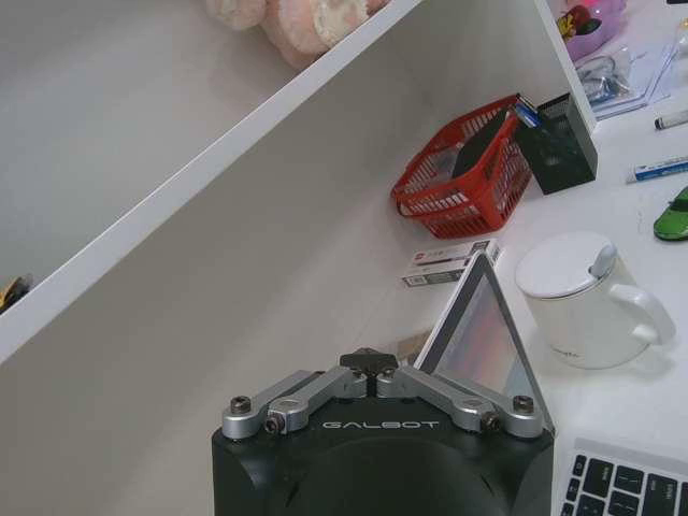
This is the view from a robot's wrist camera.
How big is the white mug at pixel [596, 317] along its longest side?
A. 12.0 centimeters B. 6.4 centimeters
A

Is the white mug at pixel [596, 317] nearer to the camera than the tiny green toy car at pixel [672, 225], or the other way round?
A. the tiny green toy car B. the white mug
B

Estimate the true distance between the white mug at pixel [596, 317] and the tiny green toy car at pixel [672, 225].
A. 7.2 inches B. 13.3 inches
A

